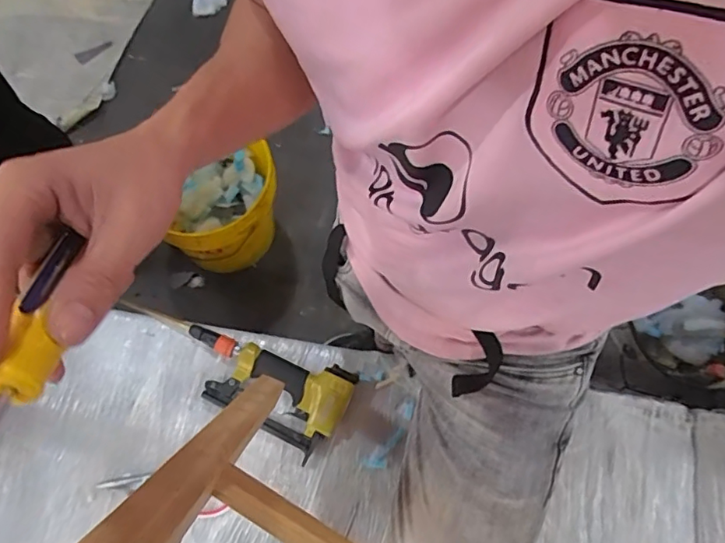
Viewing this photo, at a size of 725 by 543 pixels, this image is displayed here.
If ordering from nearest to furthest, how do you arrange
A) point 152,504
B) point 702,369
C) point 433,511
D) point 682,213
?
1. point 682,213
2. point 152,504
3. point 433,511
4. point 702,369

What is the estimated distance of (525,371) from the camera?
571 mm

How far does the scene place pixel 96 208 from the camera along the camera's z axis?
0.240 m

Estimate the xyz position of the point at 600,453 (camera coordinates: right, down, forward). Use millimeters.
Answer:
(326, 253, 795)

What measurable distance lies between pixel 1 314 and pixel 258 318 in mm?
1184

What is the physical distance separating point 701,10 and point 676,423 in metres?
0.790

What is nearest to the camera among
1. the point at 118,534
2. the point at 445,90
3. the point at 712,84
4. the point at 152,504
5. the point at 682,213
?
the point at 712,84

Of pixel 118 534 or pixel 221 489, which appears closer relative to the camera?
pixel 118 534

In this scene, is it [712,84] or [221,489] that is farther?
[221,489]

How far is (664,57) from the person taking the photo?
171 millimetres

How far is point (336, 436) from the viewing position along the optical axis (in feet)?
2.579

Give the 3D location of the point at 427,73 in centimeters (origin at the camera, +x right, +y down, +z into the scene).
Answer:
(2.7, -8.3, 23.5)

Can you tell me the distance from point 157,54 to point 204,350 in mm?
1224

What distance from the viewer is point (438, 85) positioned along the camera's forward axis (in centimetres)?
23.2

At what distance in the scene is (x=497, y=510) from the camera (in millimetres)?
584

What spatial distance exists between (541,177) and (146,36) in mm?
1776

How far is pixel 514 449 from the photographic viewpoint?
574 millimetres

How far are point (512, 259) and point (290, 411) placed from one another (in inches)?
21.57

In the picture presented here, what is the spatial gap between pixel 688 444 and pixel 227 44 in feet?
2.588

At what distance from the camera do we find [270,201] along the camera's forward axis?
1209mm

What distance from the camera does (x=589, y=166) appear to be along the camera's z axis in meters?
0.213

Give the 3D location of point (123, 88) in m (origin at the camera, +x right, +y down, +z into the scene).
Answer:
(-0.724, -0.555, 1.610)

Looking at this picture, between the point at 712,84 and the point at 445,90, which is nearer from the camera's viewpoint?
the point at 712,84
